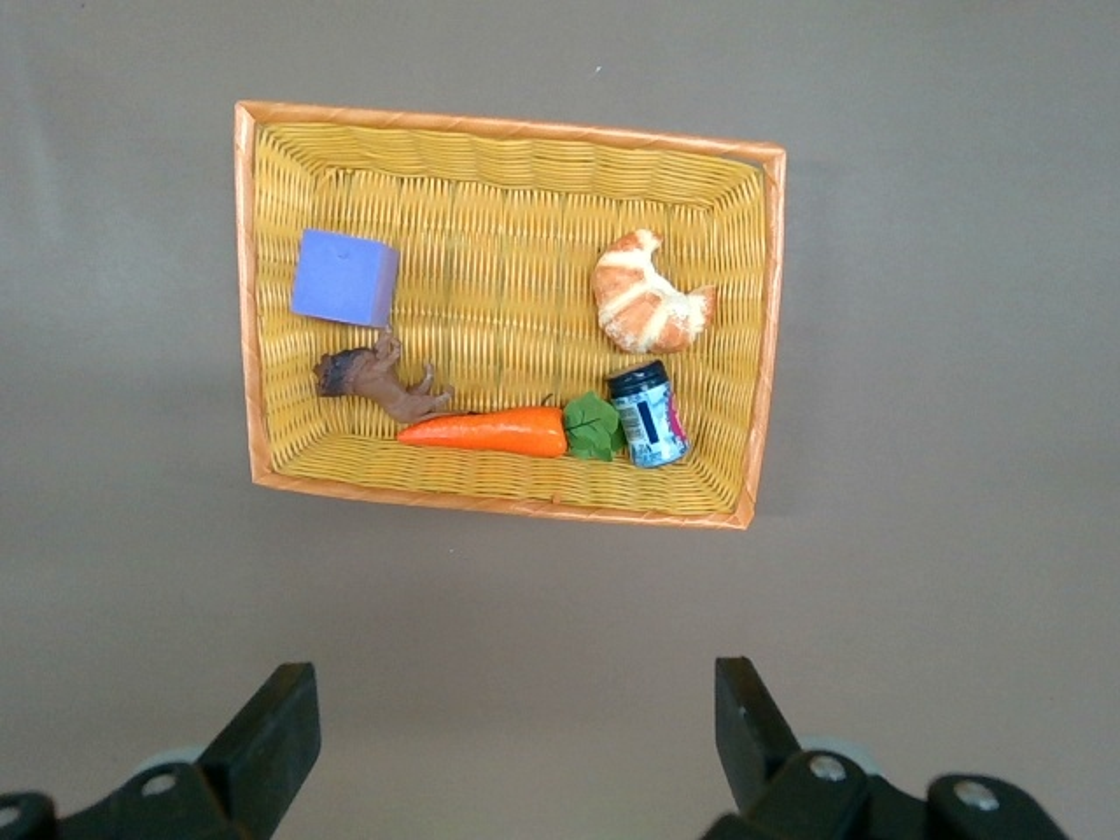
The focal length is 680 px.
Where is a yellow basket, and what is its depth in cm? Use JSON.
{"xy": [499, 210], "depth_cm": 53.8}
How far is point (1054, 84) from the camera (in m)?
0.52
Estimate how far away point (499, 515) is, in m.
0.58
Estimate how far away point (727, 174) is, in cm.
49.5
